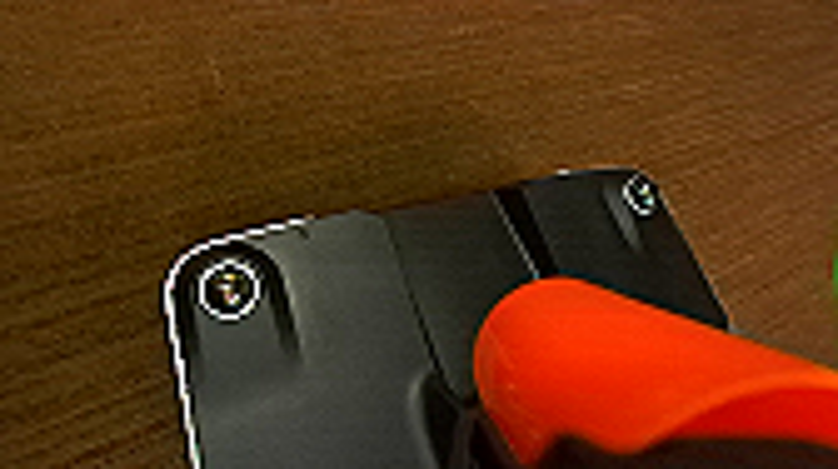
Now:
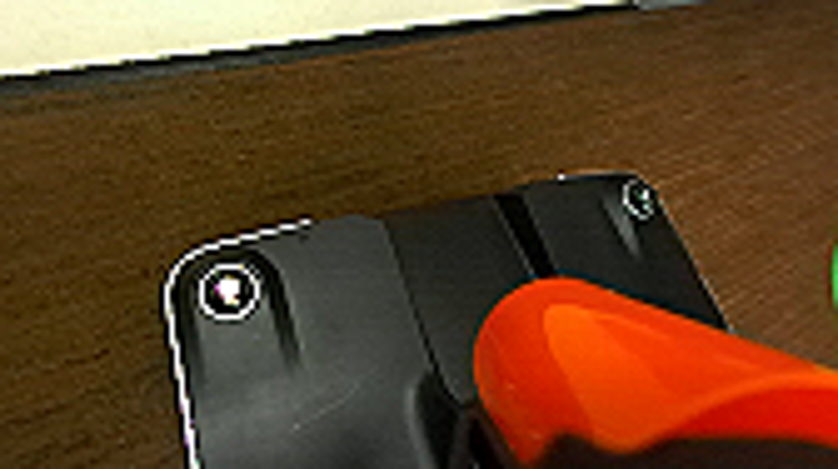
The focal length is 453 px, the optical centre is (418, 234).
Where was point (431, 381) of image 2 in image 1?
[432, 378]
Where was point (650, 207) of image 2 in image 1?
[651, 201]
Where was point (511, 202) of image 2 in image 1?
[511, 196]
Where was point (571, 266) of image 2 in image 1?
[572, 264]
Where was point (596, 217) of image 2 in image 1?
[596, 210]
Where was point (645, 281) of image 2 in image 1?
[646, 276]
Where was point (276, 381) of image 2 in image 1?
[278, 379]
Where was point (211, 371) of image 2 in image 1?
[212, 369]
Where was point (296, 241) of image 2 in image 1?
[296, 237]
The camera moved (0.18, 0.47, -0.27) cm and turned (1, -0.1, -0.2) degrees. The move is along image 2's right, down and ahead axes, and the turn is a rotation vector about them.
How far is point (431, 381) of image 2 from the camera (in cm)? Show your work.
Match in image 1: (432, 378)
Lens distortion: small
Without the rotation = (432, 378) rotated by (-1, 0.1, 0.2) degrees = (432, 387)
Parallax in y = 387 - 381 = 6 px, too small to triangulate
Estimated depth ≈ 45.6 cm
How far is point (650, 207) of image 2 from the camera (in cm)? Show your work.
Match in image 1: (651, 201)
Lens distortion: small
Without the rotation = (651, 201) rotated by (-1, 0.1, 0.2) degrees = (652, 210)
Parallax in y = 210 - 207 = 3 px, too small to triangulate
Estimated depth ≈ 64.7 cm
